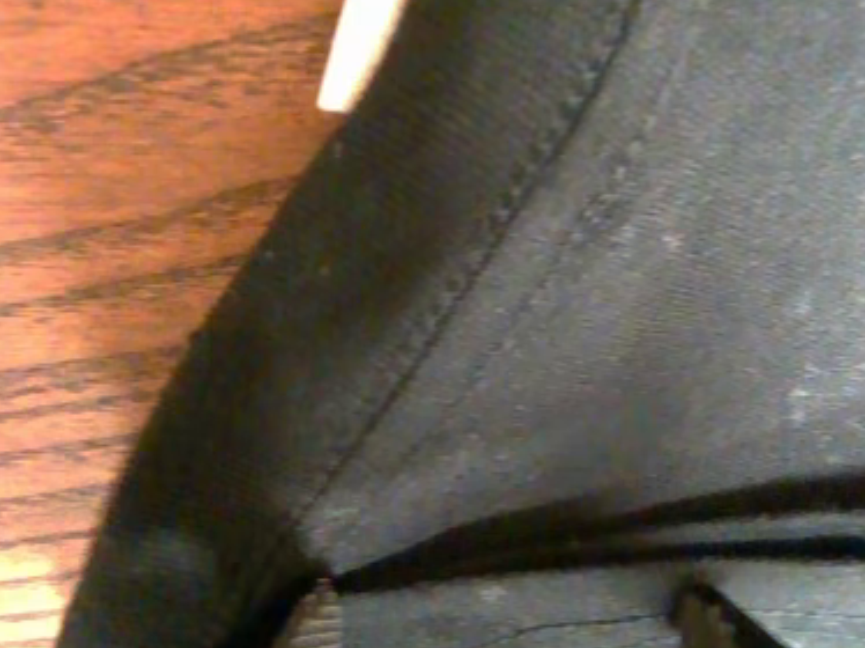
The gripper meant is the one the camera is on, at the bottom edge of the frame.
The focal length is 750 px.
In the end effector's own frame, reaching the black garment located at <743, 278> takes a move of three centimetres to the right, four centimetres up and one centimetre forward.
